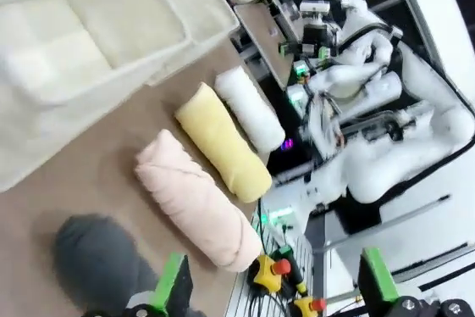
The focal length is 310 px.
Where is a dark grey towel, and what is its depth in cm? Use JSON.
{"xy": [102, 270], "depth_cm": 21.2}
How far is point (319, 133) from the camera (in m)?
2.185
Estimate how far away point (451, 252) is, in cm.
86.6
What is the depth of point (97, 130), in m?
0.339
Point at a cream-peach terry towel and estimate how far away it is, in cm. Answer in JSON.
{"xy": [187, 194], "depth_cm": 36.7}
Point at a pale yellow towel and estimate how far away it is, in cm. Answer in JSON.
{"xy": [204, 118], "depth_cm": 48.6}
